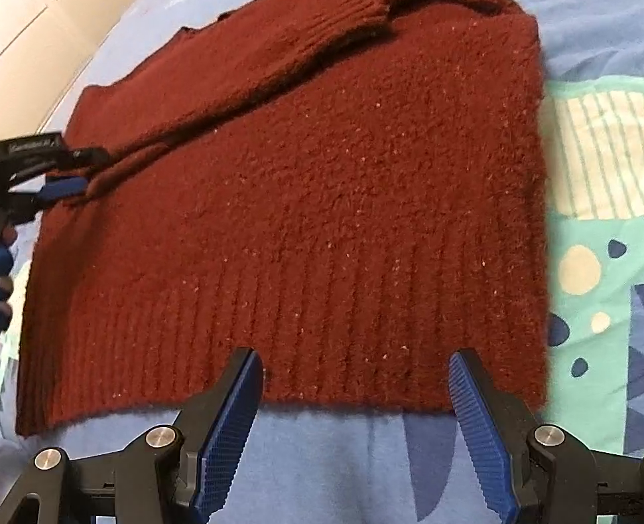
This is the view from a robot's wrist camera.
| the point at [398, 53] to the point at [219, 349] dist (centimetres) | 20.5 |
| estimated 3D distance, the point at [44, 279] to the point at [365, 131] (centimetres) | 34.9 |
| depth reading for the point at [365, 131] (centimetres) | 22.0 |
